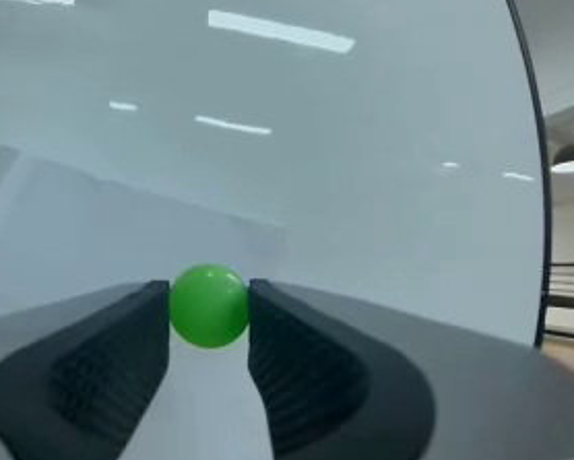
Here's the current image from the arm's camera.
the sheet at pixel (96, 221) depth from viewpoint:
8 inches
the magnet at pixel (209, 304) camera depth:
5 inches
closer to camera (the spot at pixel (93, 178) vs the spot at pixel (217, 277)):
The spot at pixel (217, 277)
